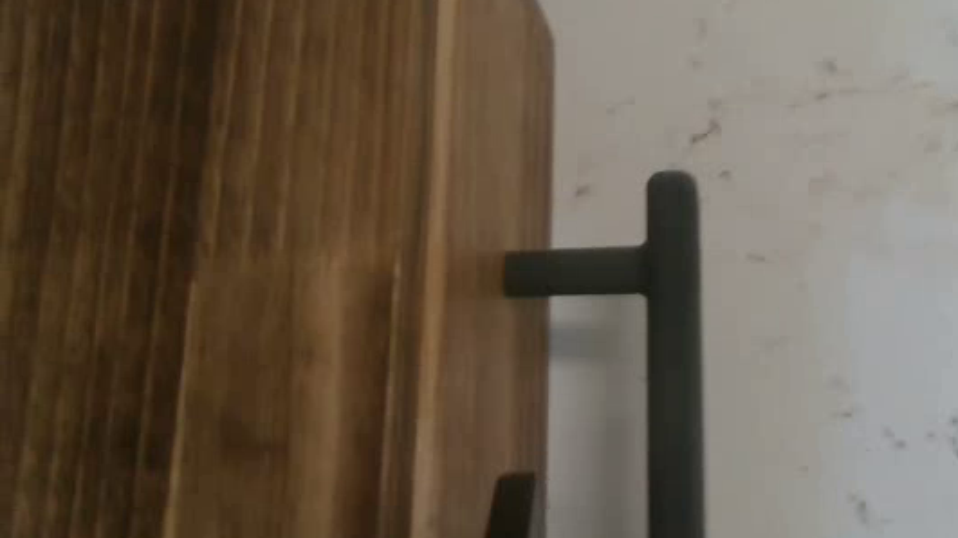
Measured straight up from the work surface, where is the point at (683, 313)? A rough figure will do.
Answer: 72 mm
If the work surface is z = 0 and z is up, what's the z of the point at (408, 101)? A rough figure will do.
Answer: 131 mm
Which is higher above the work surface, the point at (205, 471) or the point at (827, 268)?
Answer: the point at (205, 471)
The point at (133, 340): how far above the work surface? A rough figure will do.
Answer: 137 mm
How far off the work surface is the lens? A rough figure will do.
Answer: 353 mm
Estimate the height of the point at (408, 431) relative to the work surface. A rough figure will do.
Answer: 127 mm
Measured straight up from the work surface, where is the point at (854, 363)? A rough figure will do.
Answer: 0 mm
